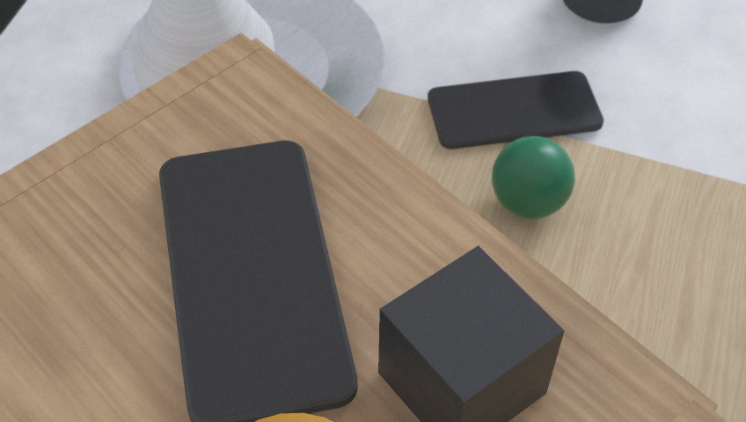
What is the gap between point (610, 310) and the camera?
809 millimetres

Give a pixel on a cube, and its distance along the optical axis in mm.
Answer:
(467, 345), 390 mm

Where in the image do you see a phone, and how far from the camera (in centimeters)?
(253, 286), 45.5 centimeters

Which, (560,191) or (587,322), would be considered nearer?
(587,322)

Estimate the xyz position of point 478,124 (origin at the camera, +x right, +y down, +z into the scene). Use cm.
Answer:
(9.1, -7.5, 91.6)

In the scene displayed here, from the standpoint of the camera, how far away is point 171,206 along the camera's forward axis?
482mm

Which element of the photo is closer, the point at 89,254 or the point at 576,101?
the point at 89,254

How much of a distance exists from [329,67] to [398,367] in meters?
0.584

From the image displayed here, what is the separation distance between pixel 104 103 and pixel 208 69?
1.390 ft

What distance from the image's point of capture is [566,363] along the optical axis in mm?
442

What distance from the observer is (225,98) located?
53.6cm

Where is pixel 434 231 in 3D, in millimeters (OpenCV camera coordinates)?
(28, 10, 484)

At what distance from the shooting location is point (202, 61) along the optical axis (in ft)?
1.807

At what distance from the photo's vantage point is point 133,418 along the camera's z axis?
1.395ft

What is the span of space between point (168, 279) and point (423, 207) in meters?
0.122

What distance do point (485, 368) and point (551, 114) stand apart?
1.869 feet

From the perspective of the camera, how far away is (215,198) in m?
0.485

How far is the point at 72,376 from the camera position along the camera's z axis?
437 millimetres

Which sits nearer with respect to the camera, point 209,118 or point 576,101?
point 209,118
